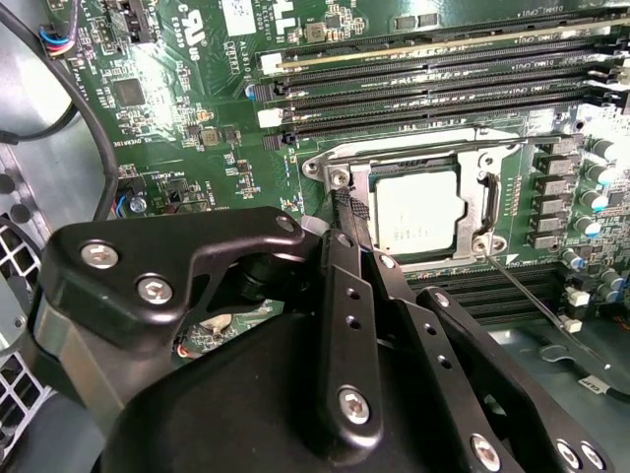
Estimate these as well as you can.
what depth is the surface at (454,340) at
10.9 centimeters.
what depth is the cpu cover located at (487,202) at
19.0 centimeters.
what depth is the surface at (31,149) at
19.0 centimeters.
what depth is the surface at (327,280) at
10.1 centimeters.
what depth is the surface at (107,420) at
6.3 centimeters.
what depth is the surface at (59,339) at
7.1 centimeters.
